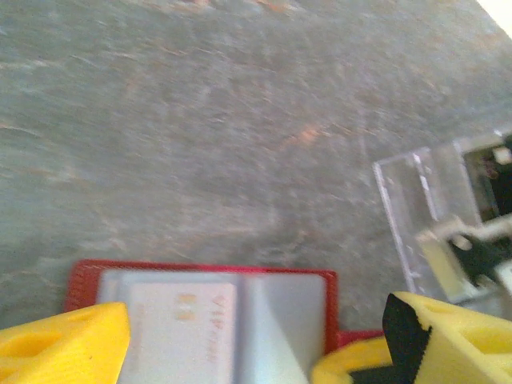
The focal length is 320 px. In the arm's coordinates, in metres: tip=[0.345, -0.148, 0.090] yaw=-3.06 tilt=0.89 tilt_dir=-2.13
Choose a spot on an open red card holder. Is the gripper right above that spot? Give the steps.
Open red card holder: at (200, 270)
Where the gripper would land: (174, 294)
Offset right in the image ≈ 0.019 m
Offset up in the image ≈ 0.010 m
Image right, in the arm's axes = (cos(yaw), sin(yaw)) = (cos(-3.06), sin(-3.06)) = (-0.997, -0.082)
Image up, in the arm's axes = (-sin(yaw), cos(yaw)) = (0.082, -0.997)
Move = offset right × image right + offset up × image up = 0.019 × (-0.997, -0.082) + 0.010 × (0.082, -0.997) = (-0.018, -0.012) m
Goal = tip + move = (0.345, -0.148) + (-0.018, -0.012) = (0.327, -0.160) m
Length of the move = √((-0.018)² + (-0.012)²) = 0.022 m
Lined up (within 0.02 m)? 0.022 ≥ 0.02, so no
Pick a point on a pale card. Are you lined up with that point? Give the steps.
Pale card: at (184, 328)
Where the gripper would land: (174, 294)
Offset right in the image ≈ 0.006 m
Offset up in the image ≈ -0.016 m
Image right, in the arm's axes = (cos(yaw), sin(yaw)) = (cos(-3.06), sin(-3.06)) = (-0.997, -0.082)
Image up, in the arm's axes = (-sin(yaw), cos(yaw)) = (0.082, -0.997)
Move = offset right × image right + offset up × image up = 0.006 × (-0.997, -0.082) + (-0.016) × (0.082, -0.997) = (-0.007, 0.015) m
Goal = tip + move = (0.345, -0.148) + (-0.007, 0.015) = (0.338, -0.133) m
Length of the move = √((-0.007)² + 0.015²) = 0.017 m
Lined up (within 0.02 m)? 0.017 < 0.02, so yes
